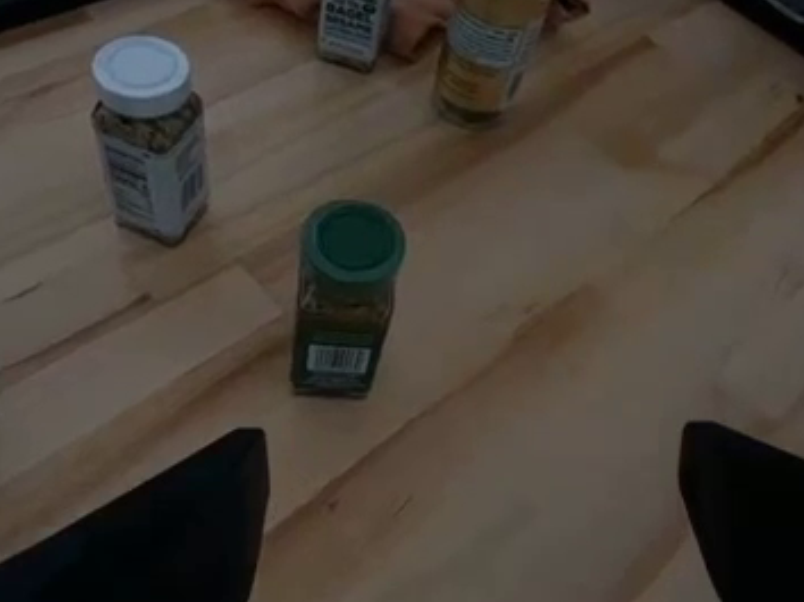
> If a box is put right beside the green-lidded jar @ <350, 253> on its right-hand side in the picture, is it horizontally closer to the spice jar @ <148, 110> than the green-lidded jar @ <350, 253> is?
(a) no (b) yes
(a)
> In 'from the camera, the spice jar @ <148, 110> is on the ___ of the green-lidded jar @ <350, 253>', which option is incorrect, left or right?
(a) left (b) right
(b)
